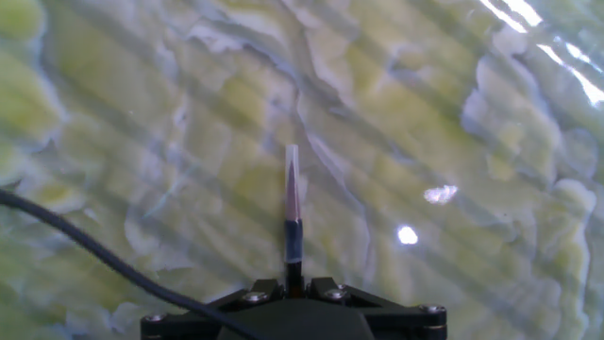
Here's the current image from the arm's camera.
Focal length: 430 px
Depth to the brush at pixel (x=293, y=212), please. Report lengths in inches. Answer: It's 10.1 inches away.
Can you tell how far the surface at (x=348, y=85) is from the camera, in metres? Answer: Roughly 0.254 metres from the viewpoint.
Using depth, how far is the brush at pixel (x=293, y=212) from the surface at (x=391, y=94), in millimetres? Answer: Somewhere around 93 millimetres.
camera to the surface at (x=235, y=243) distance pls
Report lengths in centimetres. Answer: Maybe 25.7 centimetres.
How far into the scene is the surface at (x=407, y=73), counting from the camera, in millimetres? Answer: Roughly 257 millimetres.
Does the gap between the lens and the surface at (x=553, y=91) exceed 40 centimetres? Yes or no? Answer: No
